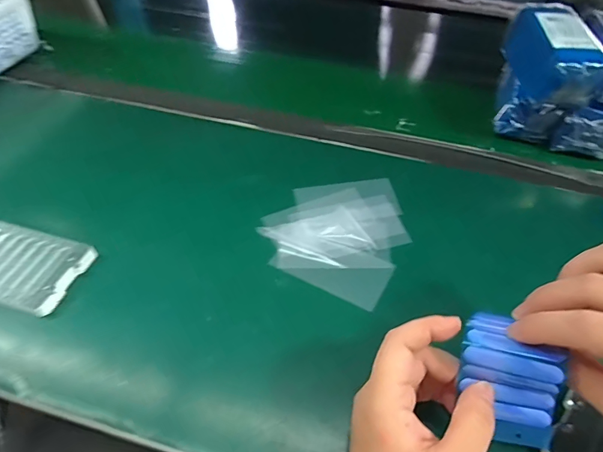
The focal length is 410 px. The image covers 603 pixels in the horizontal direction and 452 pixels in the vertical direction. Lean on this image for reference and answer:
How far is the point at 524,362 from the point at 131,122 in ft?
1.65

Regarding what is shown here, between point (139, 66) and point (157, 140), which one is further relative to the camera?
point (139, 66)

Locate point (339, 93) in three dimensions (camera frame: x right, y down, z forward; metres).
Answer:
(0.059, -0.202, 0.622)

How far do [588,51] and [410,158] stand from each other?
209 mm

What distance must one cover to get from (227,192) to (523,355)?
31.2 centimetres

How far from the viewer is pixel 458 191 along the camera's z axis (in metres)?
0.42

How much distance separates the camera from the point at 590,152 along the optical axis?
1.503 feet

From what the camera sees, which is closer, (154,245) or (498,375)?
(498,375)

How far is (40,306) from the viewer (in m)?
0.35

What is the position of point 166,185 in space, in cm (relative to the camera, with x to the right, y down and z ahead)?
(-14.3, -4.4, 45.3)

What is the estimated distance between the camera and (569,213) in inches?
16.41

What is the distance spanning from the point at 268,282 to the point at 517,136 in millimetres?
361

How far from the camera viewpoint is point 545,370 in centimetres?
21.0

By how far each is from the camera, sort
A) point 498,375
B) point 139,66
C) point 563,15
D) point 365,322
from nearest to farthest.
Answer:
point 498,375, point 365,322, point 563,15, point 139,66

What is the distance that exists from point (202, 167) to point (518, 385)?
37.4 centimetres

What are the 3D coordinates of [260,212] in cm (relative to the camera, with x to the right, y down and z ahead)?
(-4.0, -1.3, 41.4)

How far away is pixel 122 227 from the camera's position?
415 millimetres

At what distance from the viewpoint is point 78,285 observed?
373 mm

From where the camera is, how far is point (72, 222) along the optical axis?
1.365ft

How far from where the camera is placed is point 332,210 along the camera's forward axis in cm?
41.2

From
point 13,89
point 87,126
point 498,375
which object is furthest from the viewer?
point 13,89

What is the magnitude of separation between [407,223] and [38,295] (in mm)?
335

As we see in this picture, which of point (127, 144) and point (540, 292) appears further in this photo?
point (127, 144)
